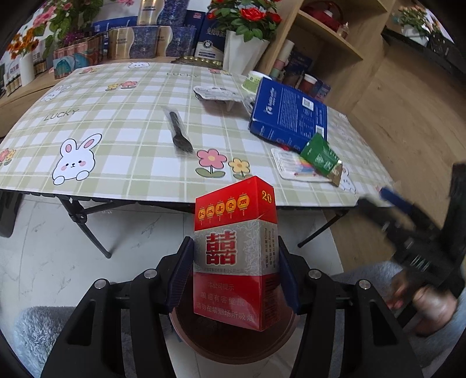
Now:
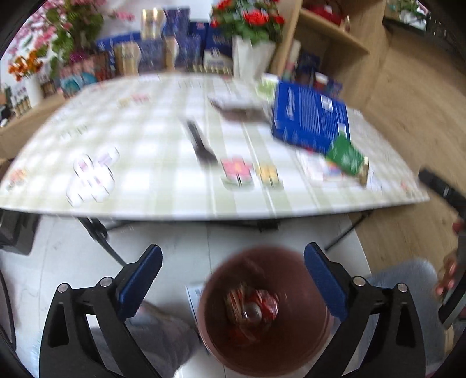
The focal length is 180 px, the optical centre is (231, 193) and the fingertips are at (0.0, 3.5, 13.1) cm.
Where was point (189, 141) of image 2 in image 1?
[168, 128]
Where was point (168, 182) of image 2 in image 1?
[145, 168]
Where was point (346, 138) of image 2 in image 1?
[322, 138]
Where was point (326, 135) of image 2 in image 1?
[303, 134]
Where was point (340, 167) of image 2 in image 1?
[313, 166]
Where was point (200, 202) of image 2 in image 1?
[173, 189]
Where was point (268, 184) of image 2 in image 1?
[239, 176]
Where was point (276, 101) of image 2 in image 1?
[257, 95]
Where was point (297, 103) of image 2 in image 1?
[278, 100]
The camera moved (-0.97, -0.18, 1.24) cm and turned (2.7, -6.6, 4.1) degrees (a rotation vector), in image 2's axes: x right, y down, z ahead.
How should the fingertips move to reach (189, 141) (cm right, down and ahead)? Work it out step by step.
Same point in image 1: (168, 128)
Lens distortion: small
Without the rotation = (168, 128) rotated by (-2.7, 6.6, -4.1) degrees = (187, 143)
Parallax in x = 187 - 189 = -2 px, too small to triangulate
Depth ~ 25.0 cm
Right of the camera ~ -6.2 cm
Down from the camera ~ -7.6 cm
From the fingertips = (right, down, depth) - fingertips = (-6.2, -7.6, 25.0) - (0.0, 3.5, 13.1) = (-6.2, -11.1, 11.9) cm
Between the fingers? no
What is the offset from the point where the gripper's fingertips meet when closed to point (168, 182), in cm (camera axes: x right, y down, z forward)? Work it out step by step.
Same point in image 1: (145, 168)
Lens distortion: small
Without the rotation = (145, 168) rotated by (-2.7, 6.6, -4.1) degrees = (168, 183)
Parallax in y = 183 - 182 = 1 px, too small to triangulate
Depth ~ 19.6 cm
Right of the camera ~ -7.2 cm
Down from the camera ~ -1.3 cm
From the fingertips = (right, down, depth) - fingertips = (-7.2, -1.3, 19.6) - (0.0, 3.5, 13.1) = (-7.2, -4.8, 6.5) cm
Between the fingers? no
